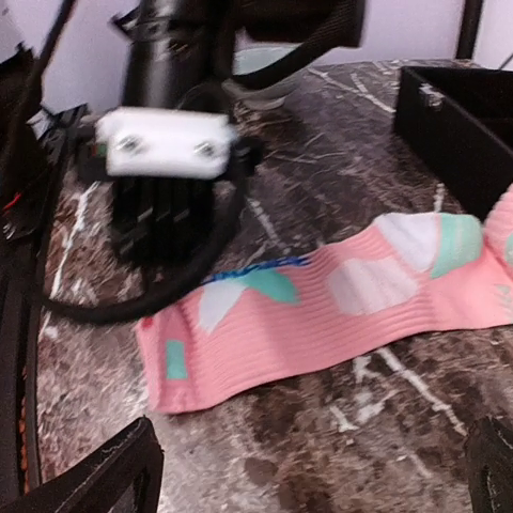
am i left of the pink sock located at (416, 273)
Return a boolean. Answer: true
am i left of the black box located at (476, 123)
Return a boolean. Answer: true
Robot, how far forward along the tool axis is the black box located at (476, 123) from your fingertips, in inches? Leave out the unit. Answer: 8.2
